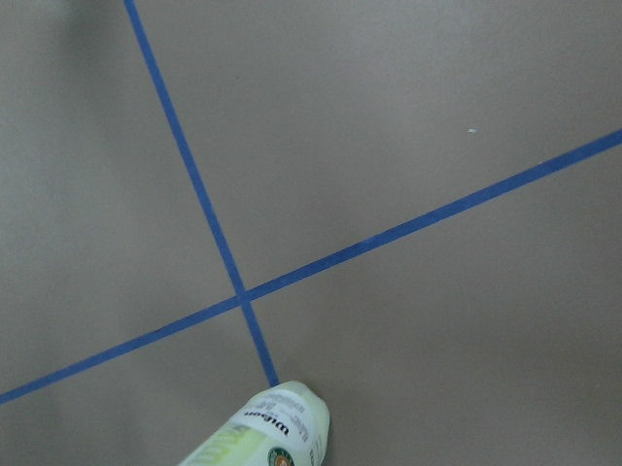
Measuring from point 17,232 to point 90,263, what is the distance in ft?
0.30

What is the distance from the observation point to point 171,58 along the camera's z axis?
421mm

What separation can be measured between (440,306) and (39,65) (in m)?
0.46

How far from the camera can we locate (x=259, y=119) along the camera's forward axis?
0.40 meters

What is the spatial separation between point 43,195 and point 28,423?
0.23 metres

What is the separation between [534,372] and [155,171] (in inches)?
14.34

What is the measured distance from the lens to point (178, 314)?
0.41 metres

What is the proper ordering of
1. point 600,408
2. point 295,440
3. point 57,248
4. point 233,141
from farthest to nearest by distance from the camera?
point 57,248
point 233,141
point 600,408
point 295,440

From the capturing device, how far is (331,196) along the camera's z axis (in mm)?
380

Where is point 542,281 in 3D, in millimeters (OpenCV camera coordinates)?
(177, 38, 343)

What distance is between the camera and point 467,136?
14.25 inches

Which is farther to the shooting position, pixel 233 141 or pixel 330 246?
pixel 233 141

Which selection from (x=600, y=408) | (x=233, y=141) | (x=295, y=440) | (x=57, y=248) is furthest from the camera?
(x=57, y=248)

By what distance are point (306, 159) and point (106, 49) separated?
234 millimetres

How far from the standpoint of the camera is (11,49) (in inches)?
18.41

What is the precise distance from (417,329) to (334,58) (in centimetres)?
23.9

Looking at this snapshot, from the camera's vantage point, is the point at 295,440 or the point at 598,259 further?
the point at 598,259

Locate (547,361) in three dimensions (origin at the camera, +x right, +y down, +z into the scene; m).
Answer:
(0.178, 0.098, 0.337)

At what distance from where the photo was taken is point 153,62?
425mm

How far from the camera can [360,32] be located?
1.261 ft

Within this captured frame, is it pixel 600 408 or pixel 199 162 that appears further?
pixel 199 162

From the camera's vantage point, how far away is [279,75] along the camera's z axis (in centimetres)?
39.2

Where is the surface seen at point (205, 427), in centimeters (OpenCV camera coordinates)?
(-9.4, 17.5, 39.9)
